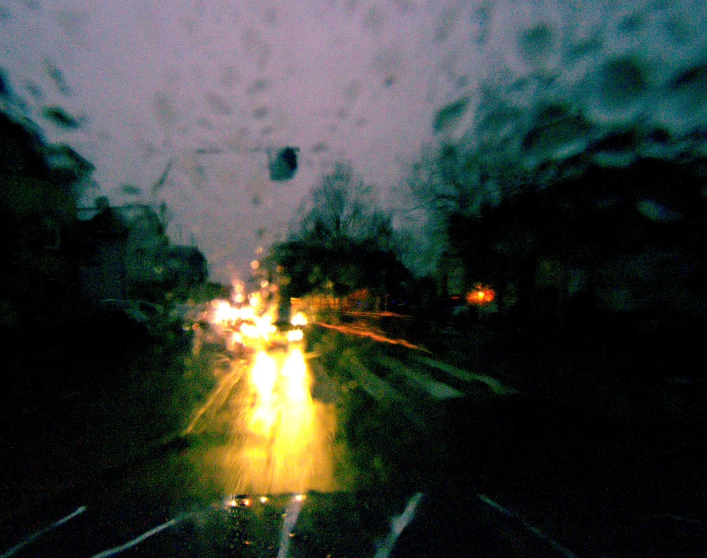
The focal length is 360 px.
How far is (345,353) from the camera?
11907 millimetres

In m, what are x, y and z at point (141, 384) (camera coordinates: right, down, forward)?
(-4.55, 2.26, 7.02)

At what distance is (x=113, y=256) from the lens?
2187 cm

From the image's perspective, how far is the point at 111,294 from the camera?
2171cm

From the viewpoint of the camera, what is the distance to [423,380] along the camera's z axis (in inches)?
301

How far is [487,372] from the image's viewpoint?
8.40m

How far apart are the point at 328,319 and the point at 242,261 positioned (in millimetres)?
16839

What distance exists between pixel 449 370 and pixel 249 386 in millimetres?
4651

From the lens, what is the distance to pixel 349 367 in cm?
925

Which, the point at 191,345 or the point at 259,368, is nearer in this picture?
the point at 259,368

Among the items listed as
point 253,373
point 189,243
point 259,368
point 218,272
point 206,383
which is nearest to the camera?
point 206,383

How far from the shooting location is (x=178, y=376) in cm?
794

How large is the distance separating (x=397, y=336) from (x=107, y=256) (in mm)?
19637

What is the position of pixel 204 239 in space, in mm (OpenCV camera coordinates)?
(-4334, -1160, 10082)

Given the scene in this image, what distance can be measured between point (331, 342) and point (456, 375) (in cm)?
778

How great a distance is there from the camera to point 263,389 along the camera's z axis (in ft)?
23.3

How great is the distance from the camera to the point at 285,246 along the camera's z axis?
66776 millimetres

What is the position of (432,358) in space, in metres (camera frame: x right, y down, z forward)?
(2.21, 2.29, 10.56)

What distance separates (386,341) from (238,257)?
736 centimetres

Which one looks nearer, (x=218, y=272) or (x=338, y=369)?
(x=338, y=369)

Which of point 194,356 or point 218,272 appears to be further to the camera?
point 194,356

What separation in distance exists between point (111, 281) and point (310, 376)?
66.3ft

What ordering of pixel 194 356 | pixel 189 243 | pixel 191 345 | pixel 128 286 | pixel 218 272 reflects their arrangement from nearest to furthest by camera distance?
1. pixel 218 272
2. pixel 194 356
3. pixel 191 345
4. pixel 128 286
5. pixel 189 243
